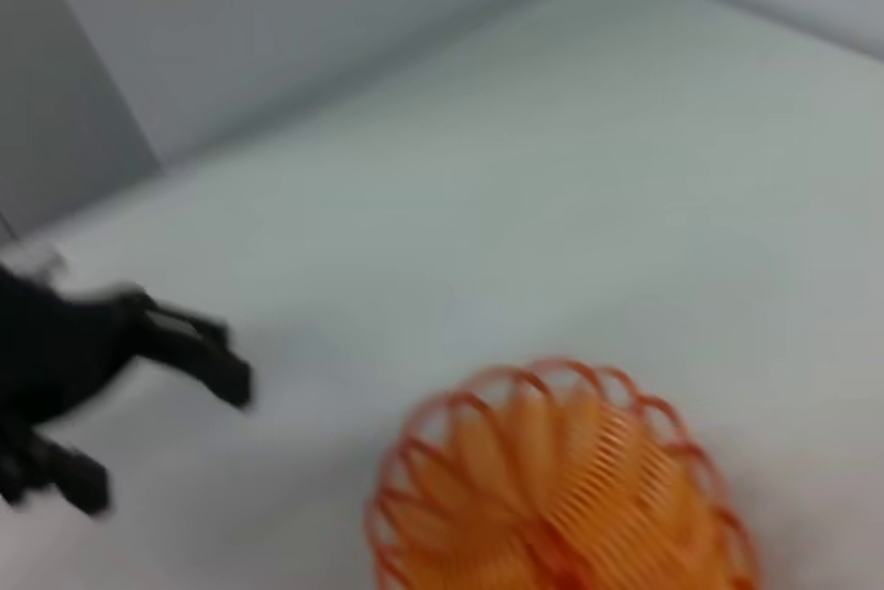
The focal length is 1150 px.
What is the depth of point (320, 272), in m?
0.709
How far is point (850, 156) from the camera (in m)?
0.625
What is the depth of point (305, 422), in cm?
59.1
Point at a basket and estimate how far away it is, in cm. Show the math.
Pixel: (542, 485)
Opposite edges: (379, 482), (722, 482)
Size in the image = 722 − 379 = 343 px
Physical size ≈ 13.5 cm
Distance from the camera = focal length × physical size / size in the image = 1150 × 13.5 / 343 = 45.3 cm
